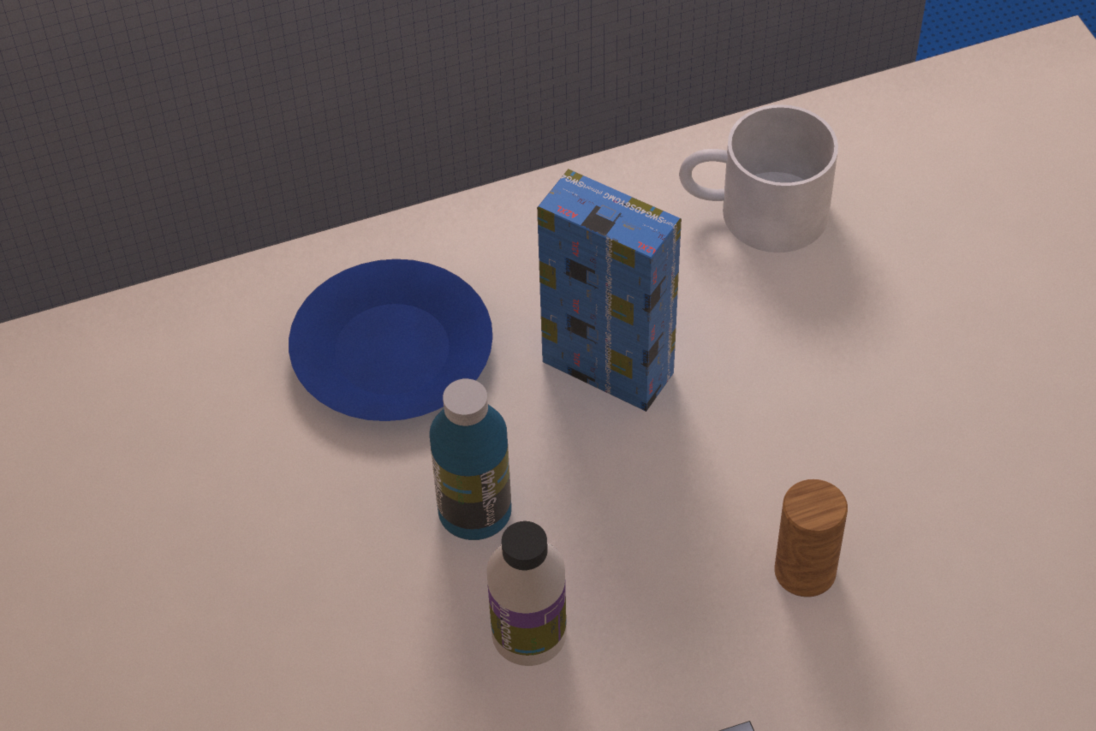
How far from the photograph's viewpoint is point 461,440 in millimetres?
1416

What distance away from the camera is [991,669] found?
1.43 meters

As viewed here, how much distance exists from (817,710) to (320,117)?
2.675 ft

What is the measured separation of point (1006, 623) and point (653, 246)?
361mm

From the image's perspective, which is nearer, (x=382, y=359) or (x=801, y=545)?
(x=801, y=545)

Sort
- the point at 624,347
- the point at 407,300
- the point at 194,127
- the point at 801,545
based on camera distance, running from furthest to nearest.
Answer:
1. the point at 194,127
2. the point at 407,300
3. the point at 624,347
4. the point at 801,545

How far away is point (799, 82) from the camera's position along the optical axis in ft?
7.09

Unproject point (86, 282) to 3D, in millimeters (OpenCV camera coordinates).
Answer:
(-446, -81, 2012)

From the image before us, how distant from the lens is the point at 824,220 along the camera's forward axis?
1.66 m

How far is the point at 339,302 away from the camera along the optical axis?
1621 millimetres

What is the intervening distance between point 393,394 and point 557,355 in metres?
0.13

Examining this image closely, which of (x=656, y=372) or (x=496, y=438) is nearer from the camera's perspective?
(x=496, y=438)

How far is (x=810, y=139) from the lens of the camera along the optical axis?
5.441ft

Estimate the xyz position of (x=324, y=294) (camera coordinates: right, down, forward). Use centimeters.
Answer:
(-17.4, -5.5, 162.1)

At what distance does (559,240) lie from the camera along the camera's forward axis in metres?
1.47

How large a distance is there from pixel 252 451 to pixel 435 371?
15.2cm

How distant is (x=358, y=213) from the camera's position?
2.08 meters
